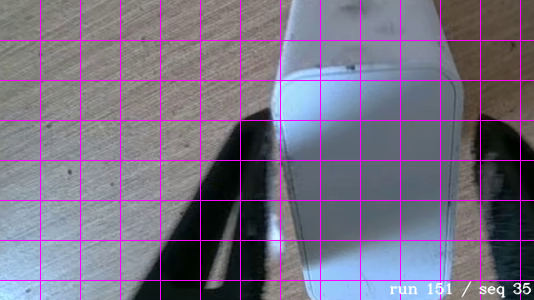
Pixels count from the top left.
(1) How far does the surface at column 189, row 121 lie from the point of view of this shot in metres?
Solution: Approx. 0.153 m
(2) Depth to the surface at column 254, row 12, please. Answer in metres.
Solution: Approx. 0.139 m
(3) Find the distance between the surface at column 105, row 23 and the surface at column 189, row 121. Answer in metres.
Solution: Approx. 0.033 m
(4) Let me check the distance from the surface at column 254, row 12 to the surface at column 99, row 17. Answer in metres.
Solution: Approx. 0.042 m
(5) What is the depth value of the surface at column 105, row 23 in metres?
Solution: Approx. 0.148 m
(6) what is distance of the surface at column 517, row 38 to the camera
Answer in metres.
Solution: Approx. 0.128 m
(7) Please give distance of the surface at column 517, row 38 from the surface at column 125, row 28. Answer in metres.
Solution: Approx. 0.101 m
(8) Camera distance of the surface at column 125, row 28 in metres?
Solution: Approx. 0.147 m
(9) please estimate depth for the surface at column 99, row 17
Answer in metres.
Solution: Approx. 0.147 m
